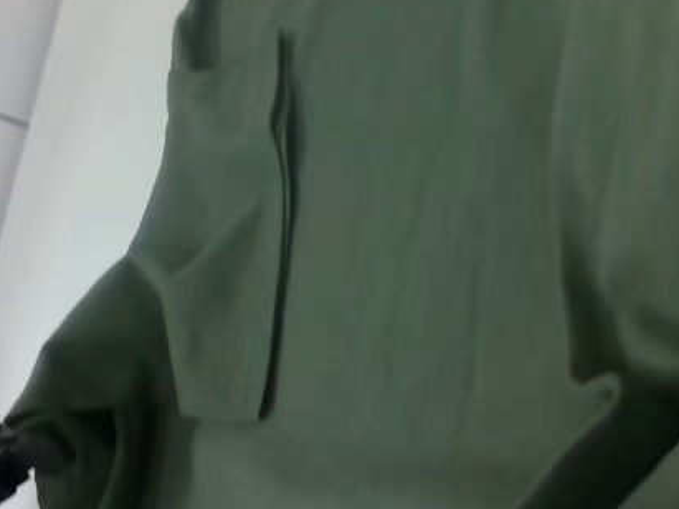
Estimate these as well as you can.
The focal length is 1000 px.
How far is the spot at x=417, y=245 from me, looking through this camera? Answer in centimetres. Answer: ~33.2 cm
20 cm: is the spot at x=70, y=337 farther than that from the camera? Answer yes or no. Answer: yes
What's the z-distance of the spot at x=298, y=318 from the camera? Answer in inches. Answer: ~15.1 in
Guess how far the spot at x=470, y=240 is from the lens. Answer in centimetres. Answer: ~30.9 cm
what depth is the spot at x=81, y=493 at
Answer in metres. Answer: ~0.449 m
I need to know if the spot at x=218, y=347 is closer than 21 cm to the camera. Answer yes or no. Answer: no
